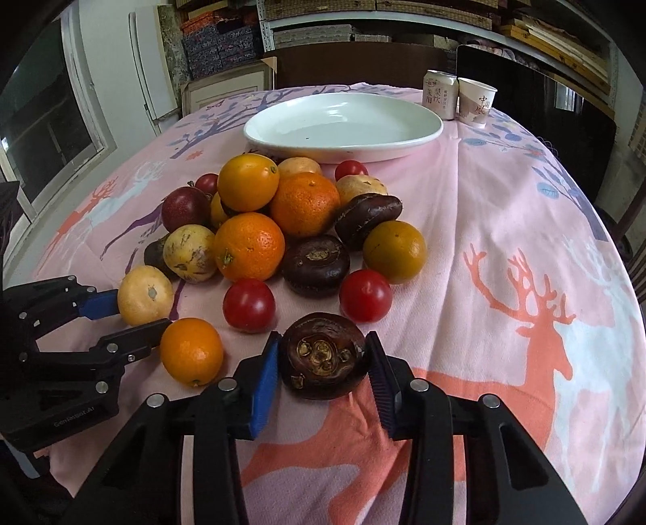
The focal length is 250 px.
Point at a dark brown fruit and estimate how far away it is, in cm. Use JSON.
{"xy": [366, 210], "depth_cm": 13.9}
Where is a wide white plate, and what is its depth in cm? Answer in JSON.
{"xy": [330, 128], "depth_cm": 30.4}
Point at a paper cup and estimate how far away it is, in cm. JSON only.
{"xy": [476, 95], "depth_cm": 27.3}
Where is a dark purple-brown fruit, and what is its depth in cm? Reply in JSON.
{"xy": [324, 362], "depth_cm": 10.4}
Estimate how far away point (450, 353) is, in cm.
11.9
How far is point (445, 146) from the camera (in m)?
0.27
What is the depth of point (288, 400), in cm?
11.3
